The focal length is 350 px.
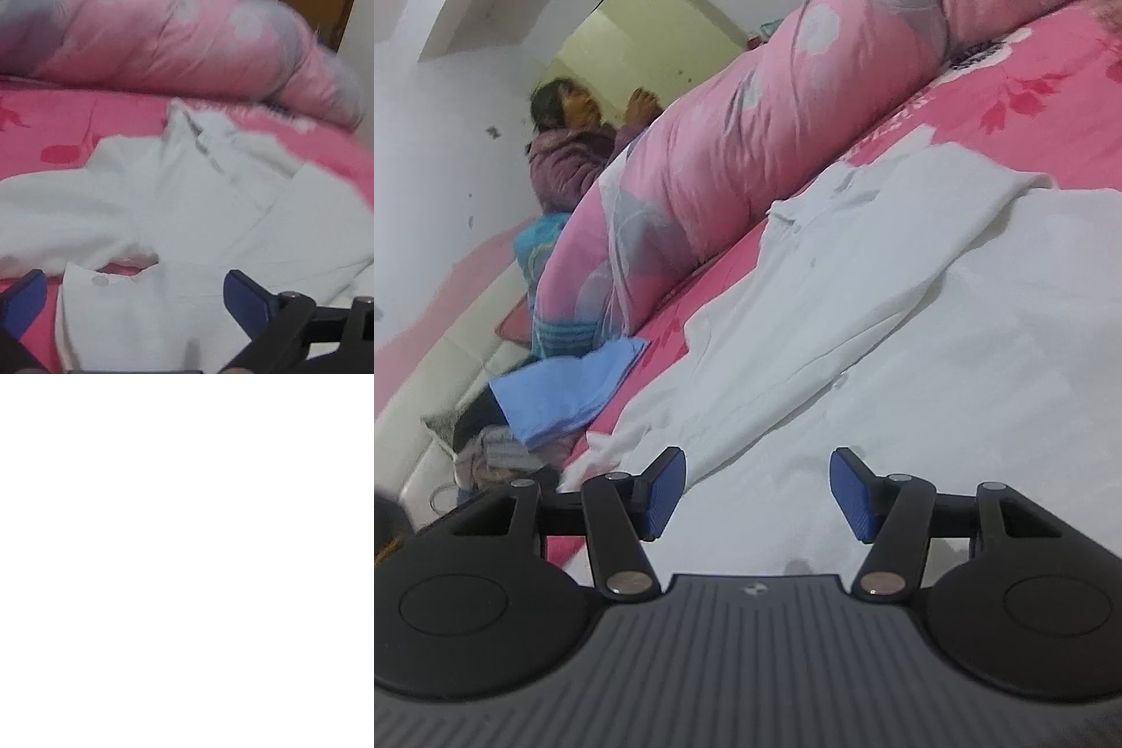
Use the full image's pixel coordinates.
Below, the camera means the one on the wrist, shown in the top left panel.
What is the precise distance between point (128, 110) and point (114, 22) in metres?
0.148

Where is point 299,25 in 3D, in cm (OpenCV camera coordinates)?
(31.5, -42.8, 83.4)

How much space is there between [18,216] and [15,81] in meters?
0.338

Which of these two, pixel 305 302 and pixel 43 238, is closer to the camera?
pixel 305 302

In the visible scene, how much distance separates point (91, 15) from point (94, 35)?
0.035 meters

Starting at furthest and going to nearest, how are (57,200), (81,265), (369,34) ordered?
(369,34)
(57,200)
(81,265)

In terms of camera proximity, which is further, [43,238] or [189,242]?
[189,242]

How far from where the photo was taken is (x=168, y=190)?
14.50 inches

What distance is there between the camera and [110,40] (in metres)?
0.525

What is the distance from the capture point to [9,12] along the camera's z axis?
426 mm

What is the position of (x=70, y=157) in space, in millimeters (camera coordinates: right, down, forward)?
(-126, -33, 368)

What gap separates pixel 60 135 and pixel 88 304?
0.259 metres

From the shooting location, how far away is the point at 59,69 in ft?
1.741

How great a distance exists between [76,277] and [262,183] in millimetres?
344

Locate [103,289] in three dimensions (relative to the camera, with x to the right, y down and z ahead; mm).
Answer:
(-51, 65, 210)

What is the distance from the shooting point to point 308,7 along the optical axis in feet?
7.552

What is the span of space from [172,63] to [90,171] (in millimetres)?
339

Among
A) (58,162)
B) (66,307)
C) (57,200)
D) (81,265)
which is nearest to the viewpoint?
(66,307)

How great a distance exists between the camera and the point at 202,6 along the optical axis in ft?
2.115

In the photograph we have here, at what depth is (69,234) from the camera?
9.03 inches

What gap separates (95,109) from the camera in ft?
1.643

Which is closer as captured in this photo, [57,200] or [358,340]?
[358,340]

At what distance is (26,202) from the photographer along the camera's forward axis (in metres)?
0.252
